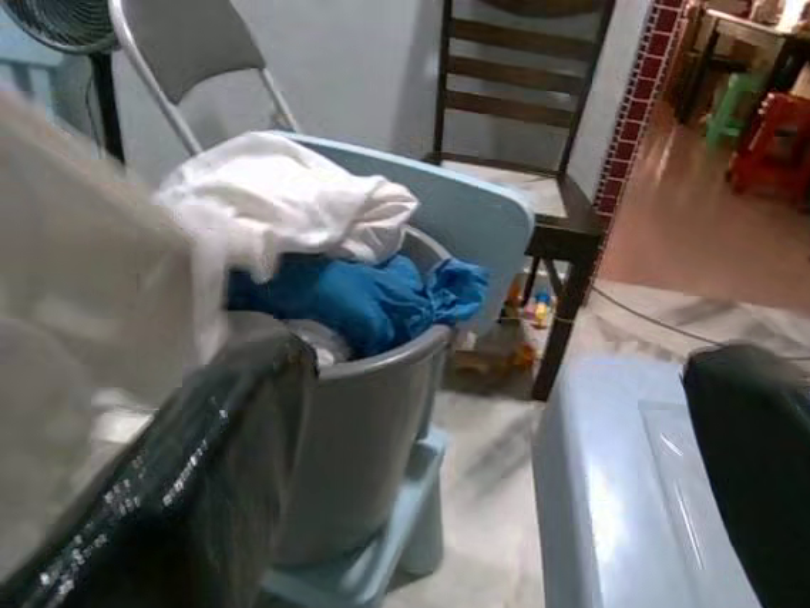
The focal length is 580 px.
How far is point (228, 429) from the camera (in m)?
0.068
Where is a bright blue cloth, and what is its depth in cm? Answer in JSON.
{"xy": [377, 306], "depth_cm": 45.5}
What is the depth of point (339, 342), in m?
0.439
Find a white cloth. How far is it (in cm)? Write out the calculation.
Position in the image: (258, 198)
Opposite edges: (172, 173), (382, 261)
Size in pixels = √((382 - 172)² + (261 - 173)²) = 228 px
Actual size ≈ 17.4 cm
Depth = focal length · actual size / size in pixels = 580 · 17.4 / 228 = 44.3 cm
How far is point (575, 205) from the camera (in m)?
1.195
